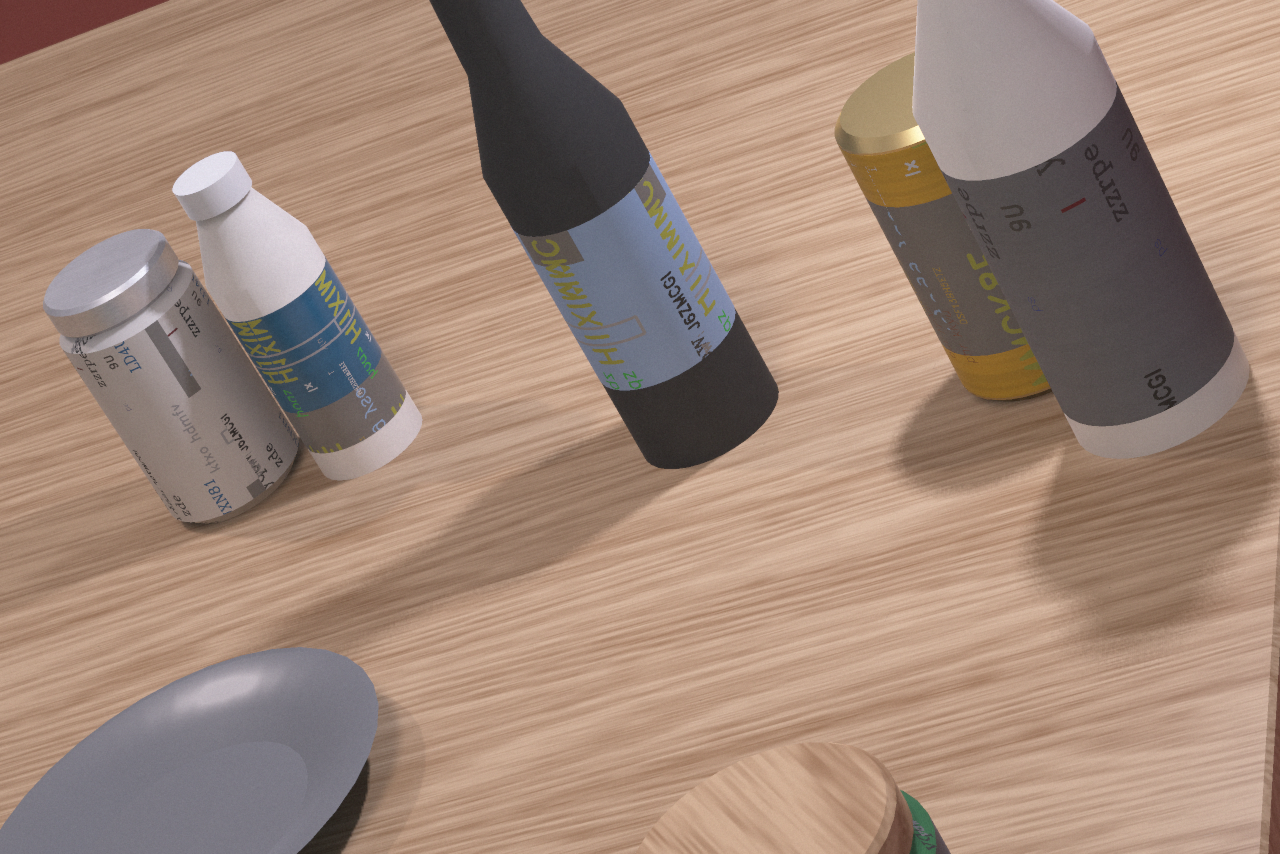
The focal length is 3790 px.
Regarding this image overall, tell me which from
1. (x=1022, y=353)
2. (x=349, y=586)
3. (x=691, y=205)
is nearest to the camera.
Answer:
(x=1022, y=353)

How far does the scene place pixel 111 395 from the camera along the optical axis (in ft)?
5.22

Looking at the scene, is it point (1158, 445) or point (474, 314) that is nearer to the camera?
point (1158, 445)

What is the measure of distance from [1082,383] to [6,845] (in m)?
0.45

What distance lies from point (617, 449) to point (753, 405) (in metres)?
0.07

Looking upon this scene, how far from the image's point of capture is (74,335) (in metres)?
1.58

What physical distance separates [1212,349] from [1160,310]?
0.03 metres

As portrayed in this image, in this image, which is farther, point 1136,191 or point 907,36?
point 907,36

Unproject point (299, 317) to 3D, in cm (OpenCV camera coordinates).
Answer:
(-14.0, -4.5, 156.3)

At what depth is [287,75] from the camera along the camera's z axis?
2.01 meters

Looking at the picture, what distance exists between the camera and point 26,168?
2077 millimetres

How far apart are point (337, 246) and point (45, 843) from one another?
0.44m

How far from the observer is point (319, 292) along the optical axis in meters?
1.57

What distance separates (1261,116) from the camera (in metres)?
1.49

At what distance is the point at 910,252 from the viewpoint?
1377mm

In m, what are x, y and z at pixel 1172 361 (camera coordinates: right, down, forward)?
(0.185, -0.023, 1.319)

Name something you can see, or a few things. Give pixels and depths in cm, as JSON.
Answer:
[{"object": "bottle", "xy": [297, 322], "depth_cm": 156.4}]

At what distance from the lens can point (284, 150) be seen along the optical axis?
6.326ft
